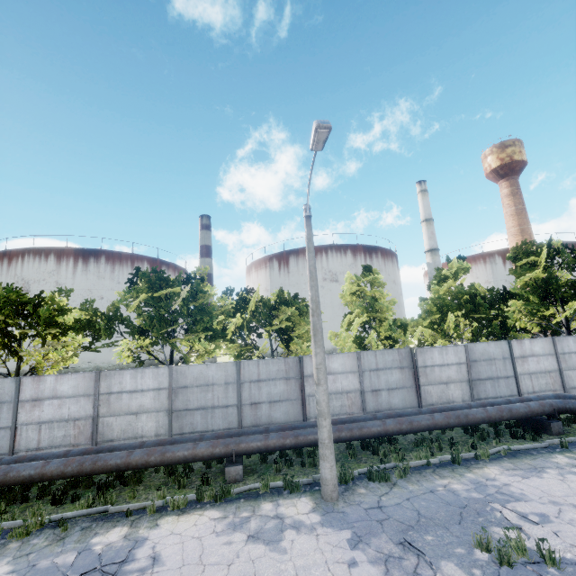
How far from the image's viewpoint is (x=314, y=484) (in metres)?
9.05

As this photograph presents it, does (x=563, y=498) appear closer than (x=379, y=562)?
No

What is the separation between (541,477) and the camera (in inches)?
339

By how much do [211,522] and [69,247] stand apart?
84090mm

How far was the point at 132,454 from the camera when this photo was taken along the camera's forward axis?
923 centimetres

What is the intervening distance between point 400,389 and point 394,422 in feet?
12.0

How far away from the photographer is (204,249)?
7388 centimetres

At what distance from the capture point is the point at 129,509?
26.1ft

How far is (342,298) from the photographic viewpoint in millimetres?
18719

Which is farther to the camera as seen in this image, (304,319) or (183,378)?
(304,319)

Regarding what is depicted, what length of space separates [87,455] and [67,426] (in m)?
3.43

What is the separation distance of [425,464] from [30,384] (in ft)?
50.4

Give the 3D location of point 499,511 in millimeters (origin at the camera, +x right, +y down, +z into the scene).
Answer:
(5221, 5509, 7094)

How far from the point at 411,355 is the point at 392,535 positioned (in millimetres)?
9193

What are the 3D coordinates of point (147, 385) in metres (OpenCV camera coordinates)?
(-6.03, 4.18, 12.33)

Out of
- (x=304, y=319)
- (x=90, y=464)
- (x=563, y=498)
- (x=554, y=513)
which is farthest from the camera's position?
(x=304, y=319)

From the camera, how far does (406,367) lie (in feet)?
47.2

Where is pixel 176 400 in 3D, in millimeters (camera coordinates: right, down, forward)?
(-4752, 4829, 12312)

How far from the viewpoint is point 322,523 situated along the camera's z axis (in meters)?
7.13

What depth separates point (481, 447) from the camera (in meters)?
11.0

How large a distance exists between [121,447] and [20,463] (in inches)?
120

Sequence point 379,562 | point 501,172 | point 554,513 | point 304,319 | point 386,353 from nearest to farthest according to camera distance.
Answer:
point 379,562, point 554,513, point 386,353, point 304,319, point 501,172

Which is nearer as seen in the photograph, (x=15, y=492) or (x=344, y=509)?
(x=344, y=509)
